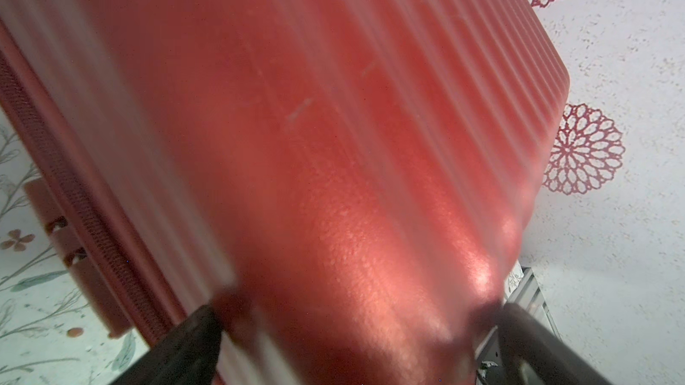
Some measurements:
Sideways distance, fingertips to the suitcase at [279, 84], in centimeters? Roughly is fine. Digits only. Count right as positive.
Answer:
-2
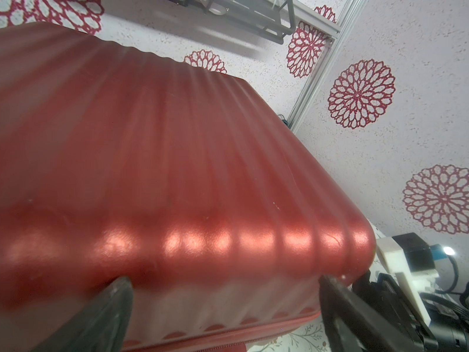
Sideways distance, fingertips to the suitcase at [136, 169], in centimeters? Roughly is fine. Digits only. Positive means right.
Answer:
-6
